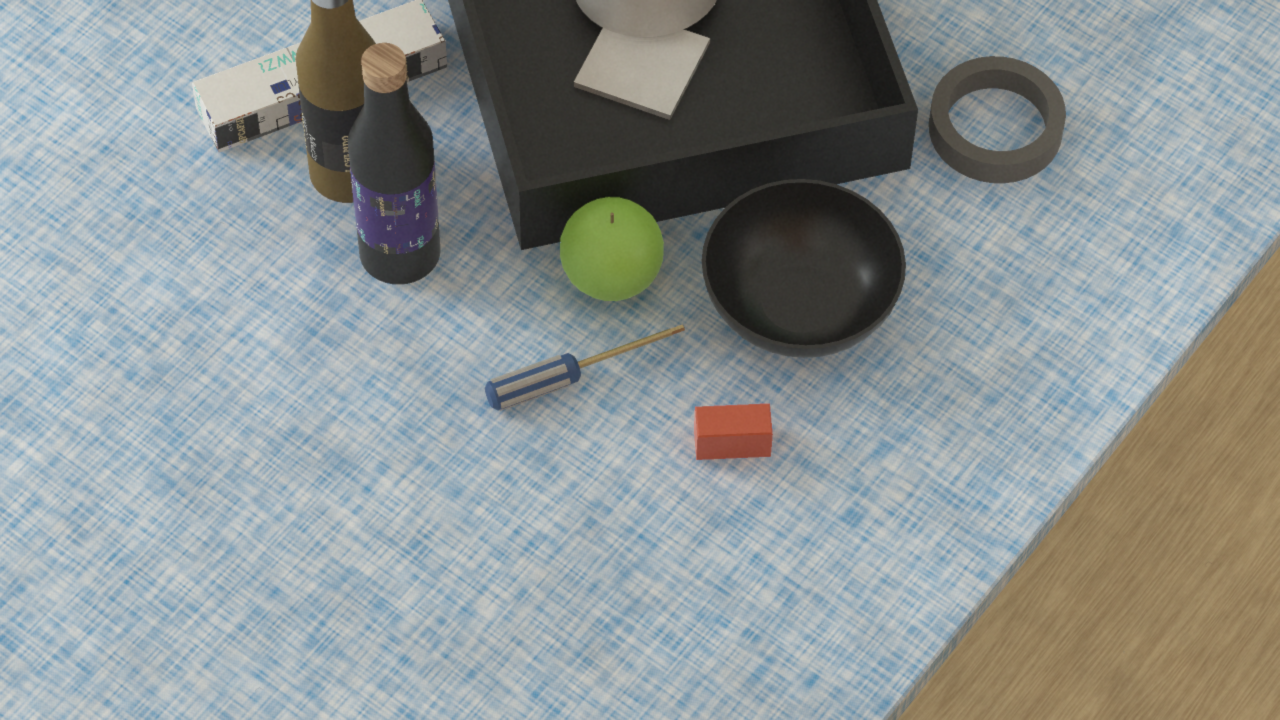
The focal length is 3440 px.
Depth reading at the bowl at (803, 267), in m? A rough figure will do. approx. 2.5 meters
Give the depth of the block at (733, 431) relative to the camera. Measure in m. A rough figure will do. approx. 2.4 meters
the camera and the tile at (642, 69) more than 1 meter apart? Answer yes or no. yes
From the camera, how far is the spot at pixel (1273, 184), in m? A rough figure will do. approx. 2.6 meters
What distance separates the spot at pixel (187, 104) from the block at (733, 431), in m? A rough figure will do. approx. 0.5 meters
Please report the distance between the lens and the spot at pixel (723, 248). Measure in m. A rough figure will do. approx. 2.5 meters
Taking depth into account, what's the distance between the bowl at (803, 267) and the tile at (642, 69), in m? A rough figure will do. approx. 0.2 meters
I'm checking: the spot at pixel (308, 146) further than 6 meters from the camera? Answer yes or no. no
